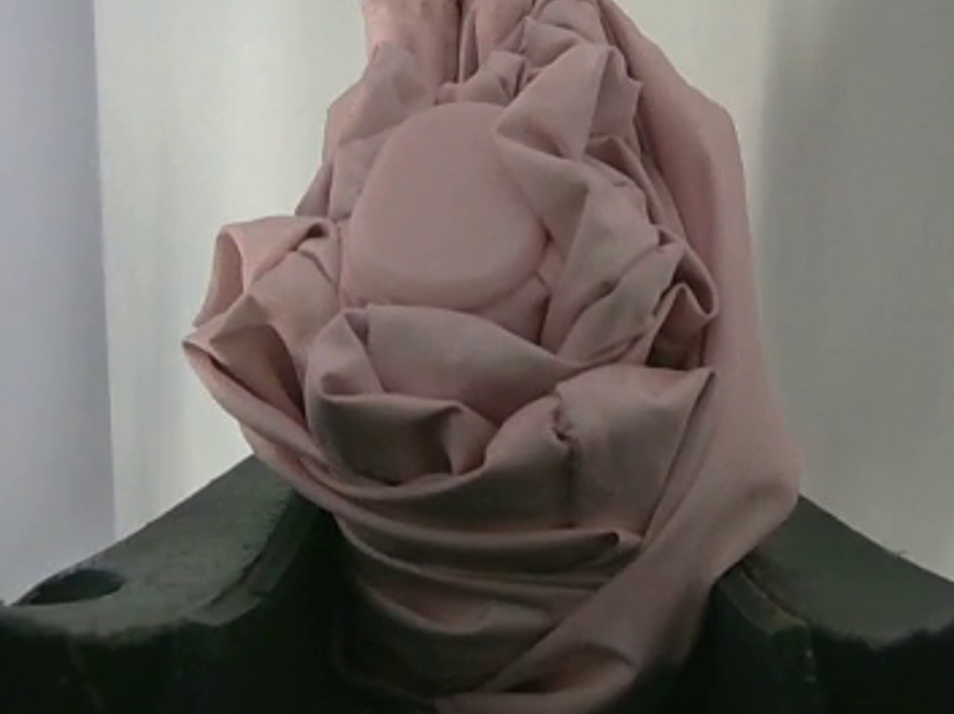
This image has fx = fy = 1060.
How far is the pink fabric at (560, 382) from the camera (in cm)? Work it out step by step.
True size ≈ 4.3 cm
Edge pixels: (321, 503), (753, 286)
Size in the image = √((753 − 321)² + (503 − 286)²) = 483 px
Depth = focal length × true size / size in the image = 1060 × 4.3 / 483 = 9.4 cm
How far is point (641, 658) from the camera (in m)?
0.090
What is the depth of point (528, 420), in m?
0.085
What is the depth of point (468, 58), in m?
0.109
